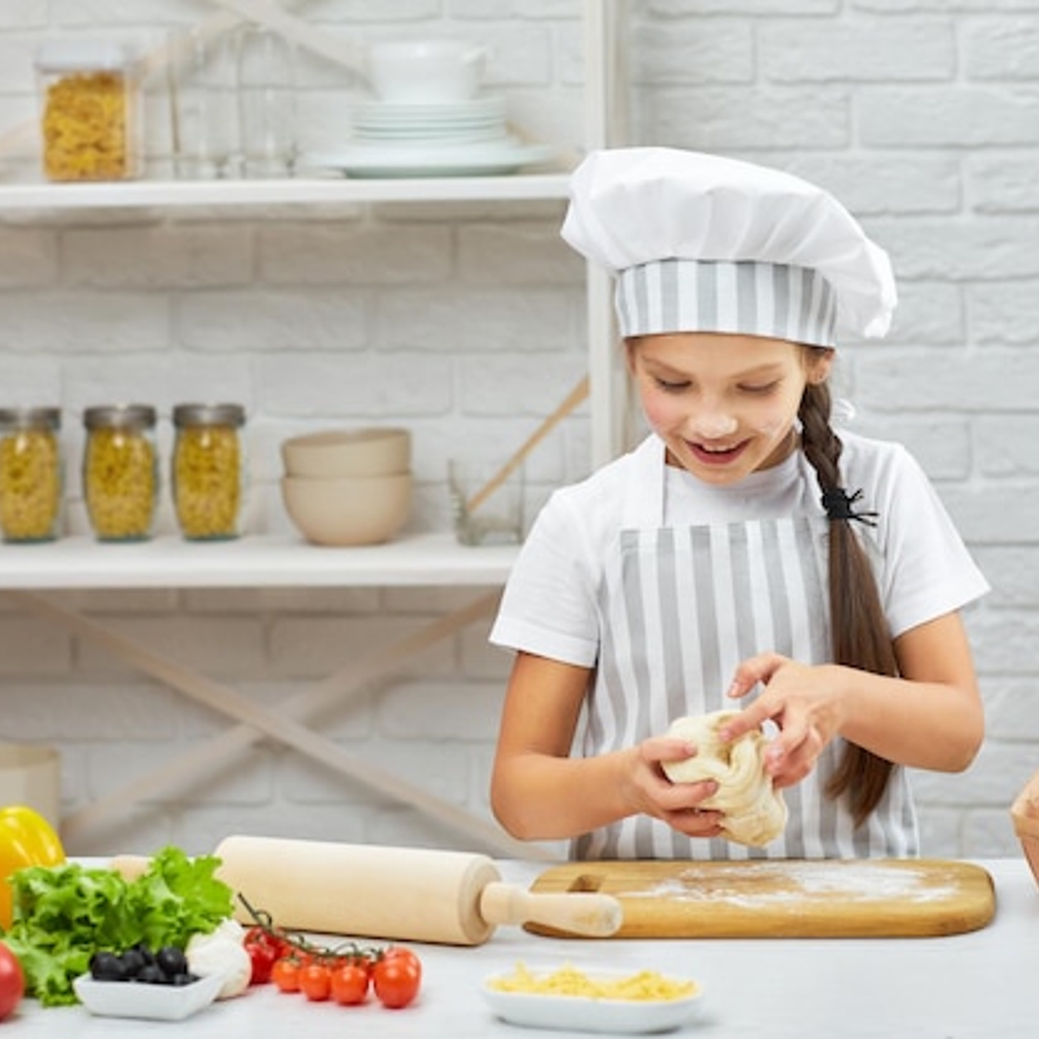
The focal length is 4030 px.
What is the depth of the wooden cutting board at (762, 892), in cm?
306.6
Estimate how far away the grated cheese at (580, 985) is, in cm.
283.2
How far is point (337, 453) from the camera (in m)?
4.288
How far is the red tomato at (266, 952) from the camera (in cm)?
293.3
